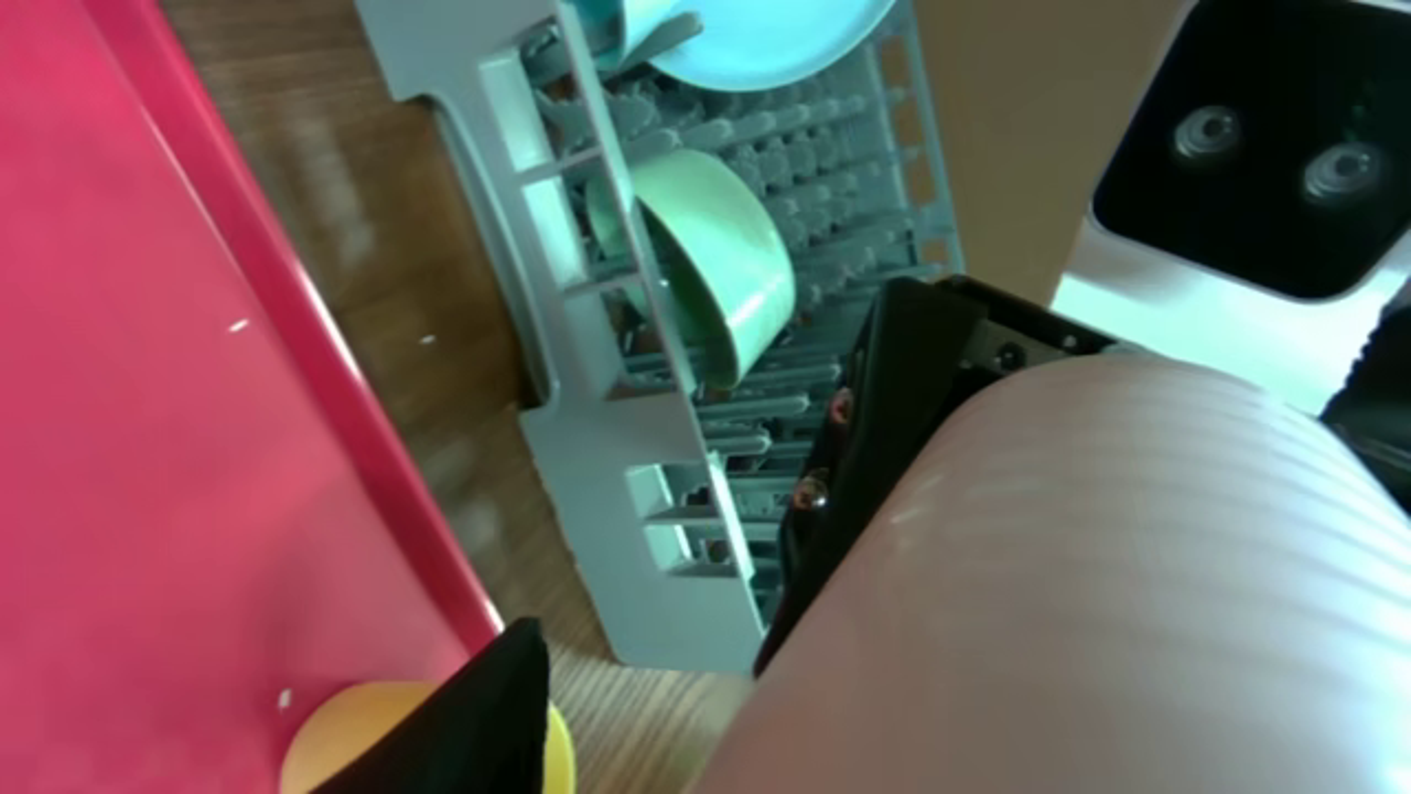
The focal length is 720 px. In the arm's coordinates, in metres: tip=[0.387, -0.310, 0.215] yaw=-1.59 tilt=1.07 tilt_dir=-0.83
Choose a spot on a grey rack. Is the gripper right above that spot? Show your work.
Grey rack: pixel (660, 550)
Spot straight below the gripper: (143, 579)
Error right in the picture ≈ 0.197 m
Error up in the picture ≈ 0.009 m
Picture right, in the arm's axes = (cos(yaw), sin(yaw)) = (cos(-1.59), sin(-1.59)) = (-0.019, -1.000)
Picture up, in the arm's axes = (-sin(yaw), cos(yaw)) = (1.000, -0.019)
Move = error right × picture right + error up × picture up = 0.197 × (-0.019, -1.000) + 0.009 × (1.000, -0.019) = (0.005, -0.197) m
Goal = tip + move = (0.387, -0.310) + (0.005, -0.197) = (0.392, -0.507) m
Distance to move = √(0.005² + (-0.197)²) = 0.197 m
Lined up (within 0.02 m)? 0.197 ≥ 0.02, so no
